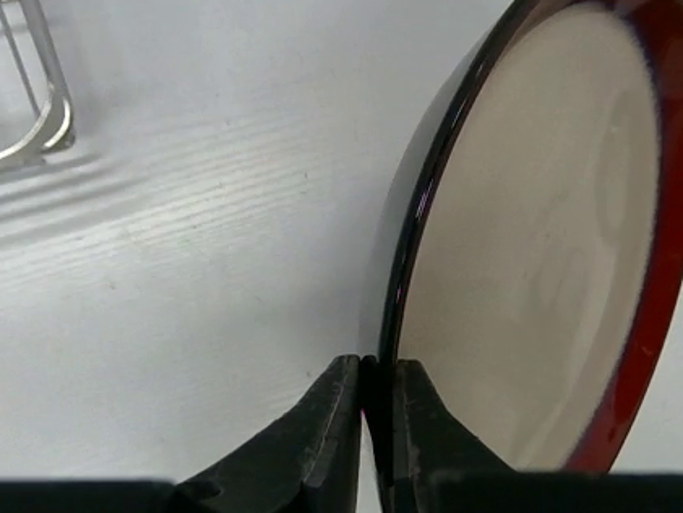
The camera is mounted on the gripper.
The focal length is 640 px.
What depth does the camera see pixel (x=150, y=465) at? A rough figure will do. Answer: 31 cm
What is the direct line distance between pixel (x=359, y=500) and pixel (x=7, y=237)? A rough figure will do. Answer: 21 cm
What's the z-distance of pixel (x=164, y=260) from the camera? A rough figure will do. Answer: 31 cm
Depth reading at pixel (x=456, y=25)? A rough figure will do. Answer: 33 cm
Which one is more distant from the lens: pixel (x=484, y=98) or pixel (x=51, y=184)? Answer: pixel (x=51, y=184)
